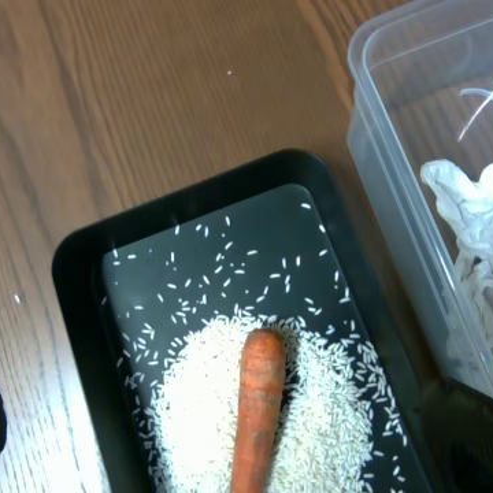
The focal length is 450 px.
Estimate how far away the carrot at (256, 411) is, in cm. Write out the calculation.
Real size ≈ 2.4 cm
Edge pixels: (238, 410), (278, 413)
Size in pixels = √((278 - 238)² + (413 - 410)²) = 40 px
Distance from the camera = focal length × real size / size in pixels = 450 × 2.4 / 40 = 27.0 cm
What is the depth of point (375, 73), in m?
0.236
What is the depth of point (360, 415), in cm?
27.9
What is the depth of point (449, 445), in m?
0.081
